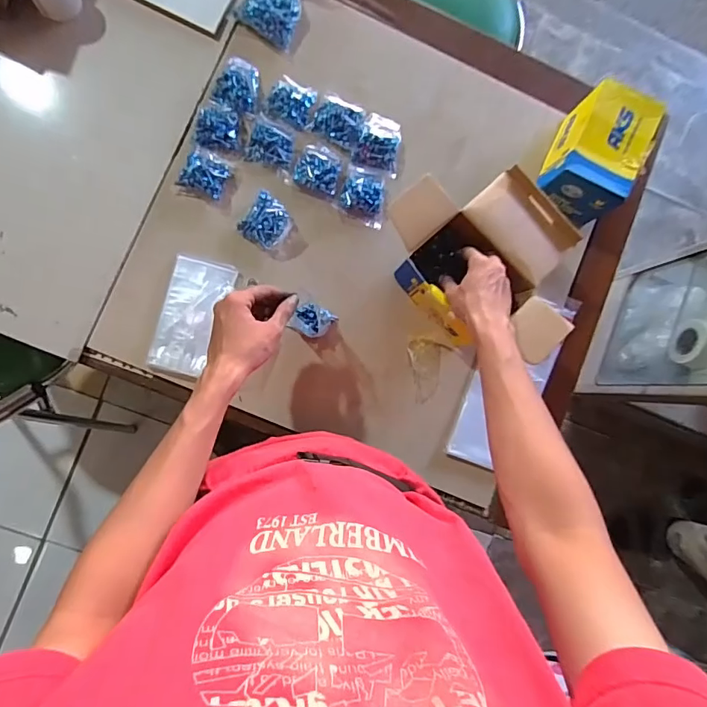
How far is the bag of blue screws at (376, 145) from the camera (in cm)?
68.9
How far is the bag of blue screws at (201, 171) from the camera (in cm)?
65.7
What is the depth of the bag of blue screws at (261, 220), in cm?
66.4
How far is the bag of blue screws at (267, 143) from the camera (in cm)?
66.8
